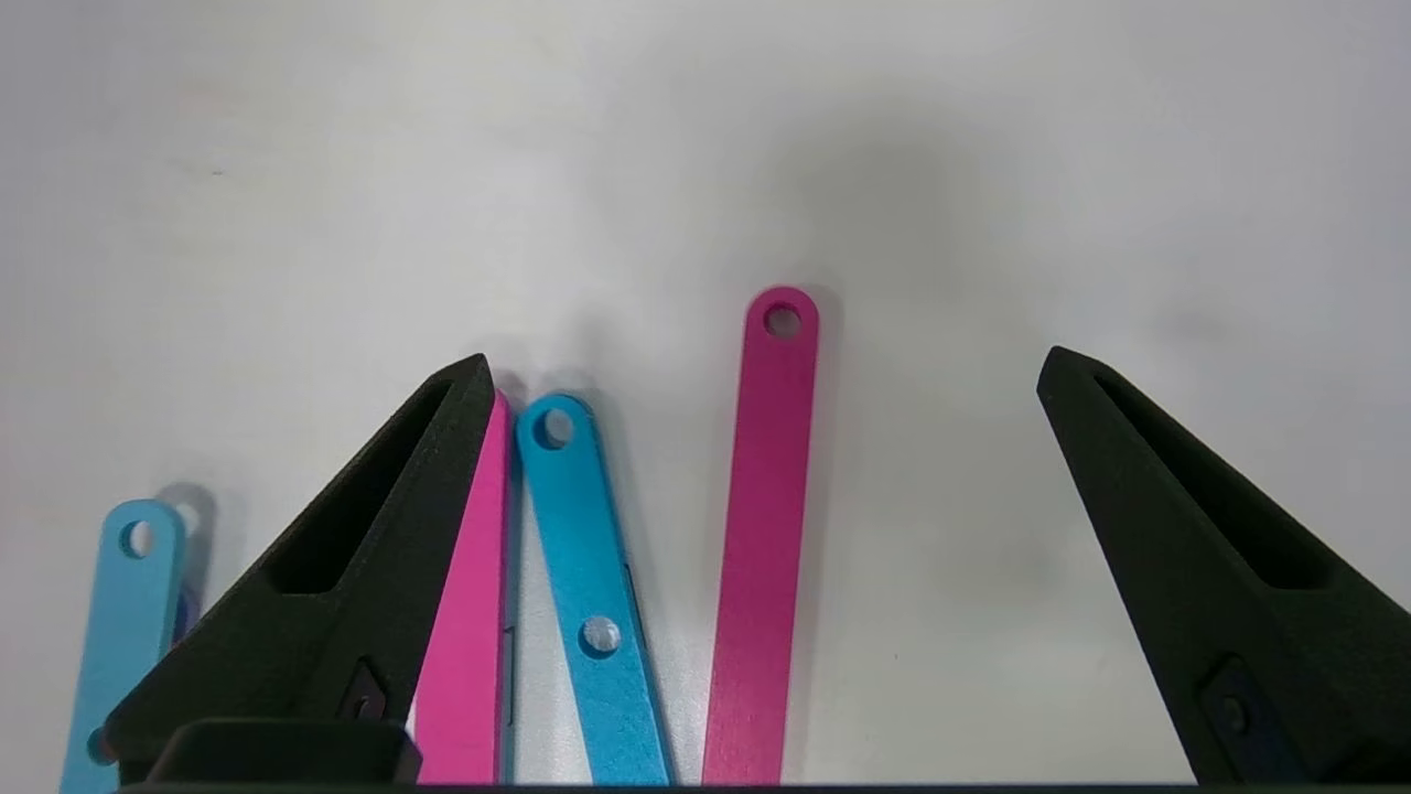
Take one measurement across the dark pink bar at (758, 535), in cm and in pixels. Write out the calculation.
Real size ≈ 1.8 cm
Edges: (725, 532), (802, 539)
Size in pixels = sqrt((802 - 725)^2 + (539 - 532)^2) = 77 px
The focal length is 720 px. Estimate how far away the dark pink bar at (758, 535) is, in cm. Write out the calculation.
Depth = focal length * real size / size in pixels = 720 * 1.8 / 77 = 16.8 cm
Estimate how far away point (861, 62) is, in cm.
18.1
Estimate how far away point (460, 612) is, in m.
0.167
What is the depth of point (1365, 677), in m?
0.067
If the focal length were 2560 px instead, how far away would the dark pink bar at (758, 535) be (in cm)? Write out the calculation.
Depth = focal length * real size / size in pixels = 2560 * 1.8 / 77 = 59.8 cm
